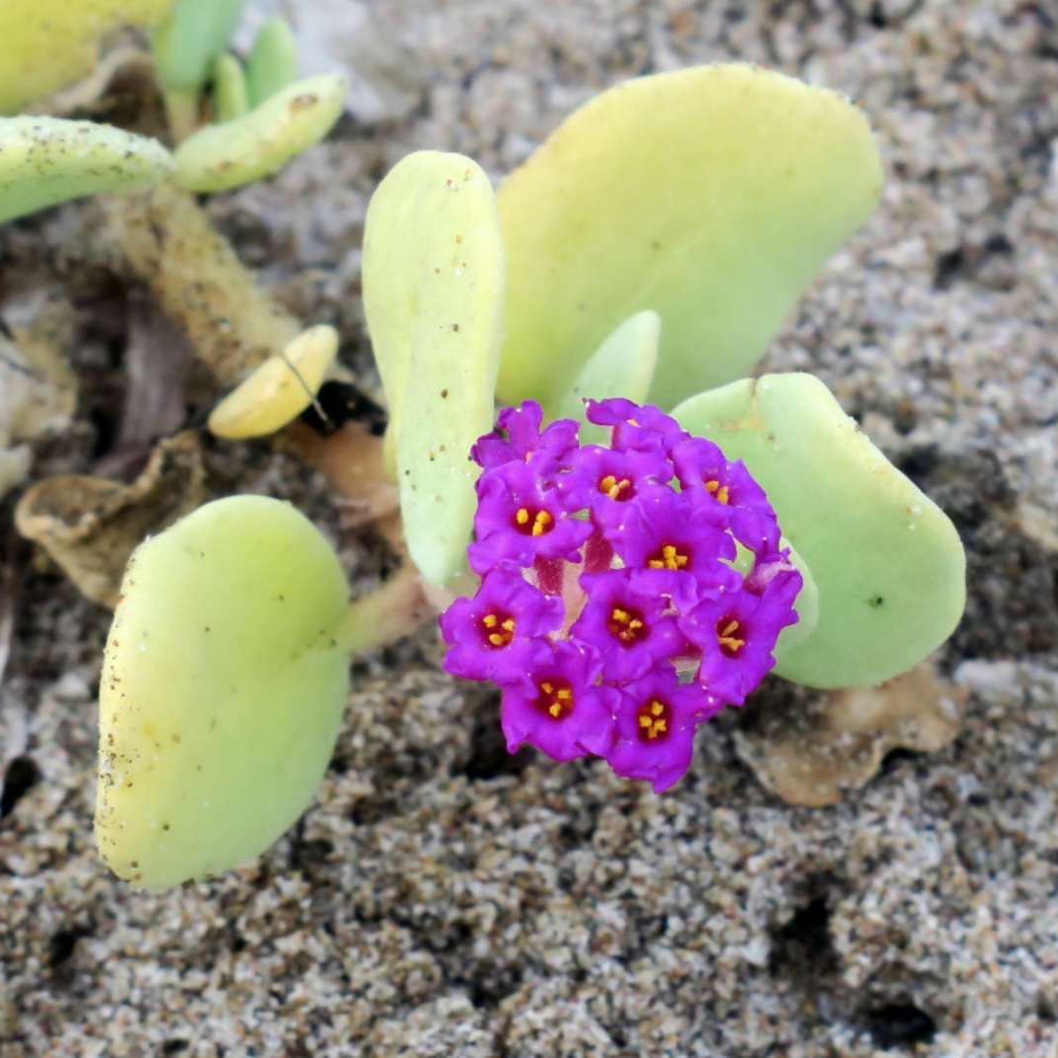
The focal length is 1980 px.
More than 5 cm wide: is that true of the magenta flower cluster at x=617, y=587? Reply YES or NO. NO
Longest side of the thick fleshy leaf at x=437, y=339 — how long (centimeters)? 3
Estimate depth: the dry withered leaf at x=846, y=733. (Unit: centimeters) 18
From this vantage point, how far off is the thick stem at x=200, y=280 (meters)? 0.19
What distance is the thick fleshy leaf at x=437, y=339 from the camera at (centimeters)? 15
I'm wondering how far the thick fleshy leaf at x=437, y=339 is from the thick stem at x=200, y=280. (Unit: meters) 0.05
